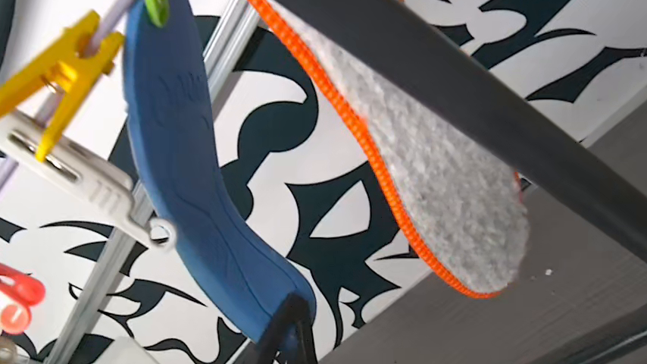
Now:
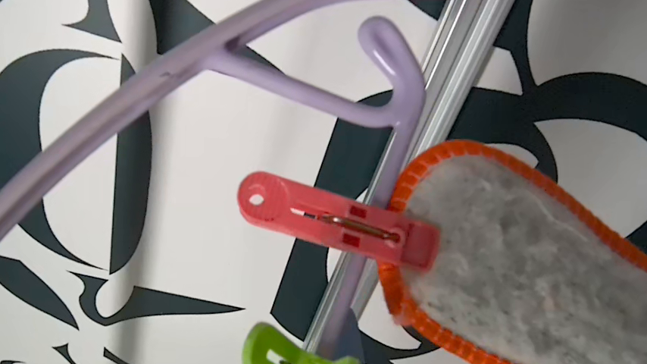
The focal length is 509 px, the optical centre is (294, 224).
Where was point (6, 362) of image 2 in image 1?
out of view
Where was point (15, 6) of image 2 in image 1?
out of view
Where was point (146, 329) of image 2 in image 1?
out of view
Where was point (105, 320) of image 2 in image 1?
out of view
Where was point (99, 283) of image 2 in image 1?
out of view
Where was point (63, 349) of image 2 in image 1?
out of view
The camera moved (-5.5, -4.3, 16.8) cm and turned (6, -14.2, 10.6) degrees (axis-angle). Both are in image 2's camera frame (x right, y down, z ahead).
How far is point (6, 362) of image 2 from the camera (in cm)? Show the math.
In image 1: out of view, so can't triangulate
Depth by eye ≈ 59.6 cm
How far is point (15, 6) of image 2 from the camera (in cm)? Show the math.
In image 1: out of view, so can't triangulate
Depth by eye ≈ 35.1 cm
